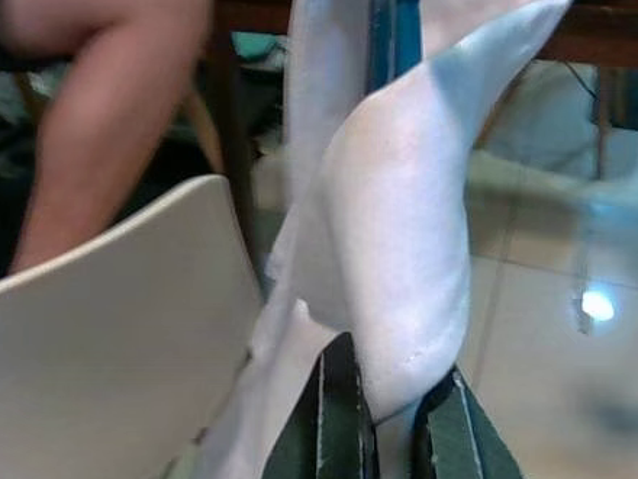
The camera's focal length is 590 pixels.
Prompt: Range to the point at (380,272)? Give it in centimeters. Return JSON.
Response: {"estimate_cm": 7.9}

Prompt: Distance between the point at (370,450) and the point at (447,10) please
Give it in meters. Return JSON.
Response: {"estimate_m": 0.100}

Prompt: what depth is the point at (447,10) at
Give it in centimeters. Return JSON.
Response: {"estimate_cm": 13.3}

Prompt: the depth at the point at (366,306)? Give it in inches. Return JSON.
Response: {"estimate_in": 3.1}

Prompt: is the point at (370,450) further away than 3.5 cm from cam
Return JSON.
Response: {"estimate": true}

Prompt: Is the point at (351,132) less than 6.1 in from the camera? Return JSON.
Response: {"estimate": true}

